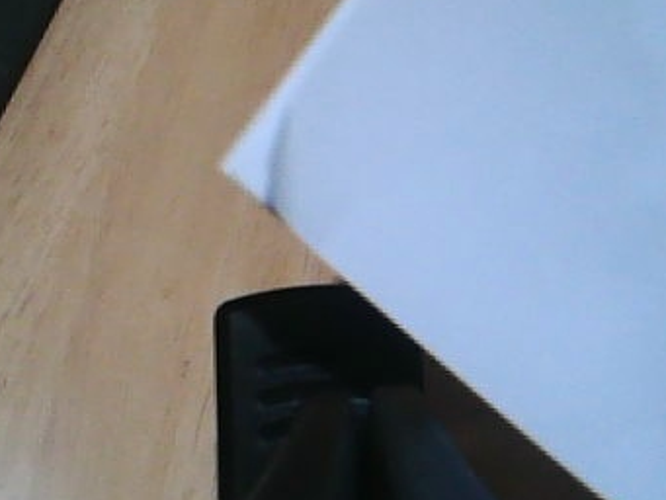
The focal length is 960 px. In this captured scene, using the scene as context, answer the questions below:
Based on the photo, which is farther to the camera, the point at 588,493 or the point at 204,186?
the point at 204,186

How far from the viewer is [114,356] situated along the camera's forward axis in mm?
236

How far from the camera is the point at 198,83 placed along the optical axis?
0.882 ft

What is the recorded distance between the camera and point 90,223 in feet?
0.823

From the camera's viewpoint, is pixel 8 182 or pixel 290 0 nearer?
pixel 8 182

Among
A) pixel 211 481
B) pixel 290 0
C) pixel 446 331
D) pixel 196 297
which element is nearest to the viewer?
pixel 446 331

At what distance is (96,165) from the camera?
25.8 cm

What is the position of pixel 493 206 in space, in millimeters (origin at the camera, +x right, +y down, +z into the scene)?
(27, -7, 164)

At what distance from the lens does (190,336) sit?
0.238 metres

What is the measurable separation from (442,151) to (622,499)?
65 mm

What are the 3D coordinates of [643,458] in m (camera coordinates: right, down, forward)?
(0.051, 0.034, 0.159)

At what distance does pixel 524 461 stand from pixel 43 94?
160 mm

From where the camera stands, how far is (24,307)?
241mm

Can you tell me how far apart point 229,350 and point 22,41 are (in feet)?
0.515

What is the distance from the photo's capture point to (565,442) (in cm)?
16.1

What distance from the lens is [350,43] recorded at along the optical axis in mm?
171

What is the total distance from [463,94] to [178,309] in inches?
4.15

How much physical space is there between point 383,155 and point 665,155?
0.048 m

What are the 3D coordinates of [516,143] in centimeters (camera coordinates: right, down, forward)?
(3.1, -1.8, 16.4)

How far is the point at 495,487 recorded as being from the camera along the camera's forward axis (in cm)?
22.2

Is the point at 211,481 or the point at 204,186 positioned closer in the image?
the point at 211,481

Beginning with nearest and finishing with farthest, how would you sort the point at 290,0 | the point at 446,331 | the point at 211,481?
the point at 446,331 → the point at 211,481 → the point at 290,0

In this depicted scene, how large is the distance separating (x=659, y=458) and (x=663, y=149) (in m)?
0.052
